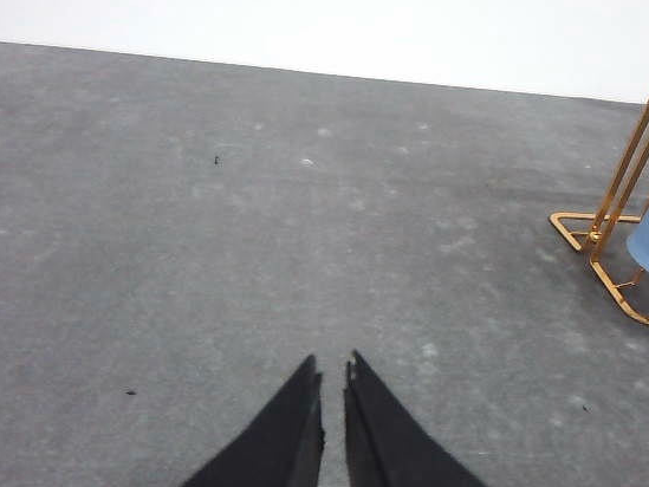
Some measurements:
Between the spot at pixel 572,284 and the spot at pixel 356,19, the one that comes first in depth is the spot at pixel 572,284.
Taking depth into account, the spot at pixel 356,19 and the spot at pixel 490,112 are 0.20 meters apart.
Taking depth into account, the spot at pixel 629,19 and the spot at pixel 572,284 are 0.49 meters apart.
The distance from the camera to the spot at pixel 292,115 is 0.57 meters.
Looking through the camera, the spot at pixel 599,302 is about 0.35 meters away.
Seen from the camera, the spot at pixel 490,112 lies at a depth of 0.64 meters.
From the lens, the spot at pixel 70,1 is about 0.65 meters away.
In camera coordinates, the spot at pixel 629,19 has a depth of 0.67 meters.
